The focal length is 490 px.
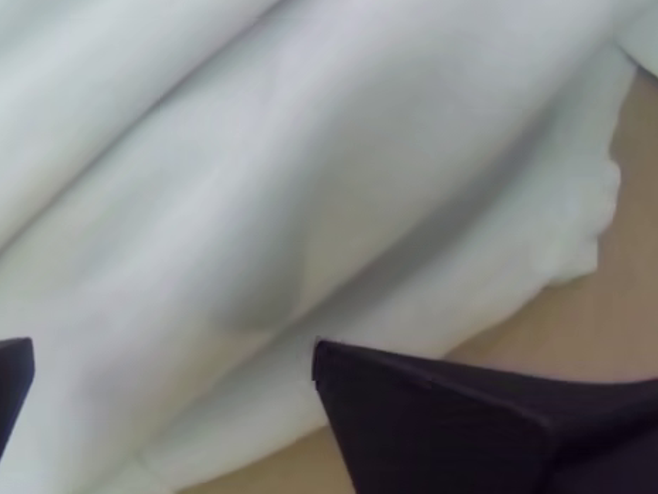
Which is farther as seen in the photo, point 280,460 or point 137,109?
point 280,460

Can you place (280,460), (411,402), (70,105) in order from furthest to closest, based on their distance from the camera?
(280,460), (70,105), (411,402)

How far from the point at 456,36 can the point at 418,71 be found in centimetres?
1.9

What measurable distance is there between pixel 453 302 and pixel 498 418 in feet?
0.300

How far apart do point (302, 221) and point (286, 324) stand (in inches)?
1.17

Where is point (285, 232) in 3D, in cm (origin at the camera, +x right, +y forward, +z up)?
(-1.1, 12.4, 0.4)

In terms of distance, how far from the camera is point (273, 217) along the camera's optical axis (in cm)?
12.2

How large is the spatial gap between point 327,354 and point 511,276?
3.19 inches

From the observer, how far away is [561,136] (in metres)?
0.156

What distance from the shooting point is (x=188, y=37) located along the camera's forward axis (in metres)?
0.119

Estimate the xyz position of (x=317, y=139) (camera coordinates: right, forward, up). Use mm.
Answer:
(-2, 122, 27)

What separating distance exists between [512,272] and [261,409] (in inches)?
3.60

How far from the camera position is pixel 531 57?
0.145 metres

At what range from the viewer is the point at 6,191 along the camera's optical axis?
0.372 feet

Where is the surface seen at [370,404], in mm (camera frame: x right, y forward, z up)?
(9, 91, -30)

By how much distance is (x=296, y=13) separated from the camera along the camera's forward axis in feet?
0.424

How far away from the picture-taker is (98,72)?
0.376 ft

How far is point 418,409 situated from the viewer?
7.7 cm

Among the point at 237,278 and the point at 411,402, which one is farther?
the point at 237,278

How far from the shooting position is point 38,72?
113mm

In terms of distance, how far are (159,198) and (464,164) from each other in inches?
3.44

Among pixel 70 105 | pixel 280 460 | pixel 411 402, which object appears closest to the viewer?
pixel 411 402
